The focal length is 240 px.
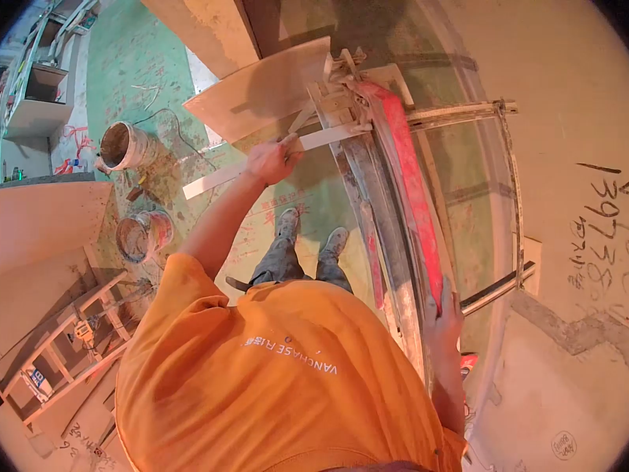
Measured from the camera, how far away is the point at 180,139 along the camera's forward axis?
131.0 cm

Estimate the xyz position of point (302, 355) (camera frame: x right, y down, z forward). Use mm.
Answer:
(-13, 131, 242)

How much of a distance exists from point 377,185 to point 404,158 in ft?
0.705

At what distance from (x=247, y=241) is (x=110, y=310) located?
1.190 m

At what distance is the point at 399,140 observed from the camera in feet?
1.224

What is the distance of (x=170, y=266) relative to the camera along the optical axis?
1.052 ft

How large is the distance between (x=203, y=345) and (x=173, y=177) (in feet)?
4.807

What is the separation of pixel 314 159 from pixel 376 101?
3.405 feet

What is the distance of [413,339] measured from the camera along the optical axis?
69.5 centimetres

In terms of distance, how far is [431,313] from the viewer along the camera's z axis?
0.427m

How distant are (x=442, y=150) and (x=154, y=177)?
196.4 centimetres

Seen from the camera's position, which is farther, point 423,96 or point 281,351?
point 423,96

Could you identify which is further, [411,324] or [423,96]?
[423,96]

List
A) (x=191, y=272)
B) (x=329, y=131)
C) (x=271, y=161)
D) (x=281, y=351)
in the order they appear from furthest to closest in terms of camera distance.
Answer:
1. (x=329, y=131)
2. (x=271, y=161)
3. (x=191, y=272)
4. (x=281, y=351)

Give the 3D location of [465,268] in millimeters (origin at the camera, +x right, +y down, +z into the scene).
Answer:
(1158, 239, 1581)

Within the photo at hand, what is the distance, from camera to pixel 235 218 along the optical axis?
448 millimetres

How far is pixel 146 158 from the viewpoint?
1.200 meters

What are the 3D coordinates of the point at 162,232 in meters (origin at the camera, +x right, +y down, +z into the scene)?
(-0.936, -0.030, 1.281)

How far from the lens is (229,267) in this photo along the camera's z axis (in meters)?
1.508

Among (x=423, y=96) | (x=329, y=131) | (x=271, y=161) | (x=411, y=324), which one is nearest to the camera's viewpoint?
(x=271, y=161)

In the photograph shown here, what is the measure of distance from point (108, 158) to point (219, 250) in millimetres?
1368

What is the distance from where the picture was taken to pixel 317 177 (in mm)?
1441

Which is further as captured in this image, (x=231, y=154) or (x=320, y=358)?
(x=231, y=154)
